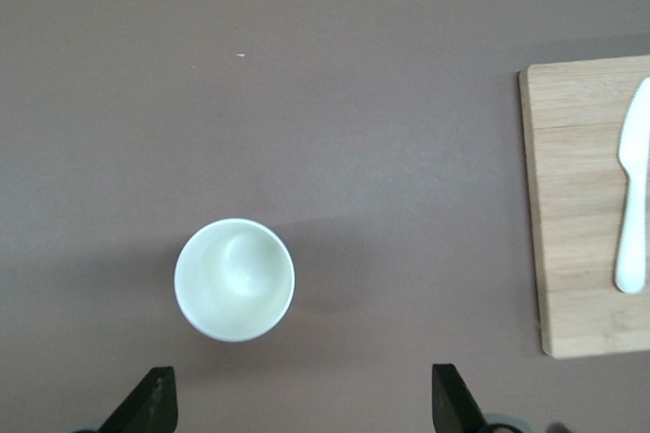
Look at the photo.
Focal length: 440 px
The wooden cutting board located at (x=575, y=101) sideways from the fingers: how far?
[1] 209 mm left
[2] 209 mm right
2

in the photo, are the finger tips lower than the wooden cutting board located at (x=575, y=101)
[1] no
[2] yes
2

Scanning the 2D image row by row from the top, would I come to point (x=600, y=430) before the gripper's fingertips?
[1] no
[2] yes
1

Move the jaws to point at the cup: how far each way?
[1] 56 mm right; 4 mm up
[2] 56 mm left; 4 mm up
2

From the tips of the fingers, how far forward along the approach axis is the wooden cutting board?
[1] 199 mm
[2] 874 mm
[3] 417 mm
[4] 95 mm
1

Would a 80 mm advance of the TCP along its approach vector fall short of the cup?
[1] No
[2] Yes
2

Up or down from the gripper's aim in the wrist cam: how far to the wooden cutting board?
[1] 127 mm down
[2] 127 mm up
2

